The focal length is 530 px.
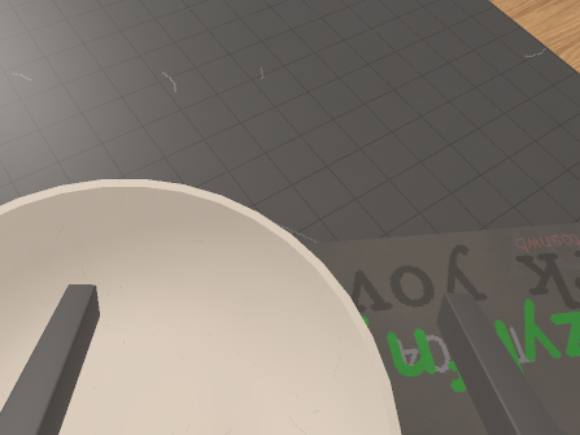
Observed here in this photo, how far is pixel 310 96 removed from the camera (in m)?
0.241

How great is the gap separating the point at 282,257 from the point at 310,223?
0.133 feet

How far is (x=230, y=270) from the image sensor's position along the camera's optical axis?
0.573 feet

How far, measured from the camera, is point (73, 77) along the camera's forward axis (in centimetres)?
22.3

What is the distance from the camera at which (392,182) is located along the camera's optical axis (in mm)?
224

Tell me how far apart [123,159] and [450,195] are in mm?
134

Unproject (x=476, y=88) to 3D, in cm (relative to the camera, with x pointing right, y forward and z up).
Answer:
(8.8, 26.1, 6.1)

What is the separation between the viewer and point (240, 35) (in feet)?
0.831

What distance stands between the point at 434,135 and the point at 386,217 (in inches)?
2.04

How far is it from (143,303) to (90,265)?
2.1 centimetres

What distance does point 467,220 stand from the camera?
0.726 feet

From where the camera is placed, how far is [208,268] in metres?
0.175

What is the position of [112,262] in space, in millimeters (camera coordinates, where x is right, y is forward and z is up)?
(-59, 172, -15)

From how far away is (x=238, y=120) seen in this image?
0.744ft
